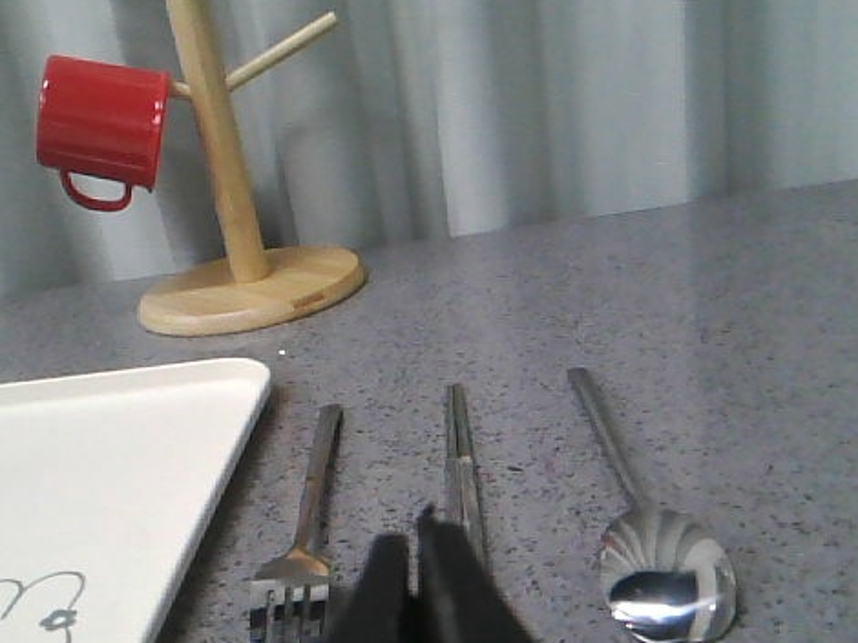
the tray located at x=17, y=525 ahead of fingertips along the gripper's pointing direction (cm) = 21
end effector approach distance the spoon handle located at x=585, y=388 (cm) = 26
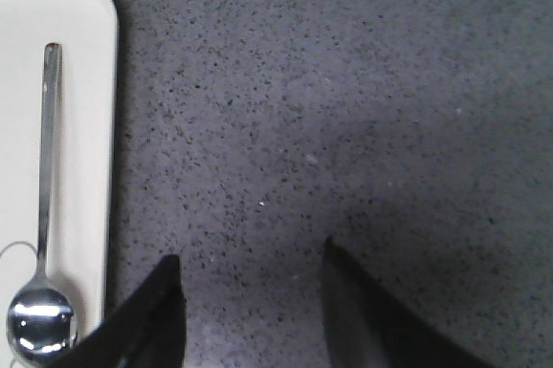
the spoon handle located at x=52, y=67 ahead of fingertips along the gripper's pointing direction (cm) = 18
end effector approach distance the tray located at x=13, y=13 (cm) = 21
